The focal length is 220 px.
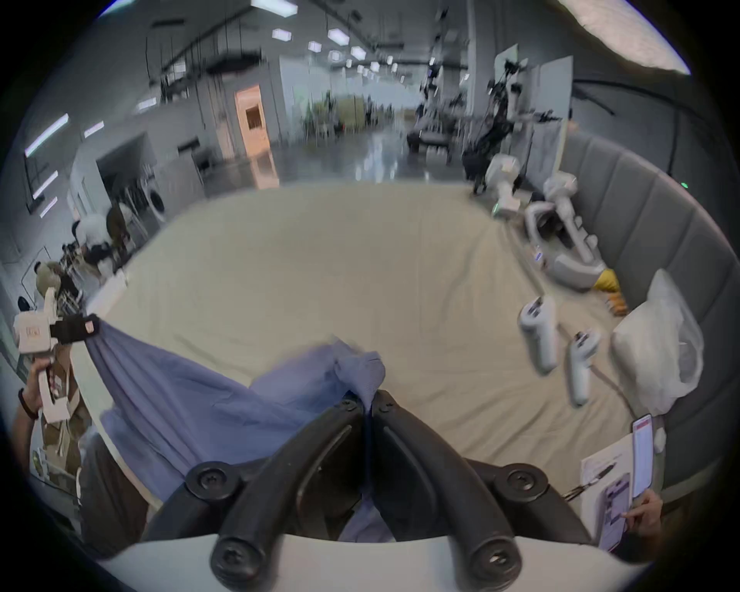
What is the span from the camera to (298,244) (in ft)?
1.71

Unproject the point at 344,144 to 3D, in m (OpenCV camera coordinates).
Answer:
(-0.591, -3.517, 4.276)

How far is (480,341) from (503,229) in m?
0.40

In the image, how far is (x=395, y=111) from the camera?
482.0 cm

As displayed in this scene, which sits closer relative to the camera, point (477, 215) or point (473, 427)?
point (473, 427)

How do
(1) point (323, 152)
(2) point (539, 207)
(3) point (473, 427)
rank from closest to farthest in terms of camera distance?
(3) point (473, 427) → (2) point (539, 207) → (1) point (323, 152)

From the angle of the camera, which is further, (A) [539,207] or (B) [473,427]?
(A) [539,207]

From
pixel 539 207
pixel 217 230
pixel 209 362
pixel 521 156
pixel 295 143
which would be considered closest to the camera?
pixel 209 362

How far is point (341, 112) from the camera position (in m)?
4.92

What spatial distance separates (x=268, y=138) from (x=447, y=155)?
18.975ft

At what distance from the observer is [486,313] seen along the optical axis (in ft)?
1.15

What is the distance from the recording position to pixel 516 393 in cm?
25.0

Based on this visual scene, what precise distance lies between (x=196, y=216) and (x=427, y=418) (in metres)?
1.25

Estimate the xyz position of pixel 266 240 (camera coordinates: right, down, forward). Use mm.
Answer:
(-285, -154, 549)

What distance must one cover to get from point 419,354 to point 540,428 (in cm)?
21.8

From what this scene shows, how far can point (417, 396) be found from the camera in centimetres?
26.9

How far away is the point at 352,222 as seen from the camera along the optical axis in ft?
1.90

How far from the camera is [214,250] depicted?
552 mm

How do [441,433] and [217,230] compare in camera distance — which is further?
[217,230]

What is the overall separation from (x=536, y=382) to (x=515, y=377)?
1.58 inches

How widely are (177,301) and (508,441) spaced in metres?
0.72

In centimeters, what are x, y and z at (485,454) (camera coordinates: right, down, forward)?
(14.5, 20.0, 20.3)

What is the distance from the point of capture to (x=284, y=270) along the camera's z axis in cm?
45.6
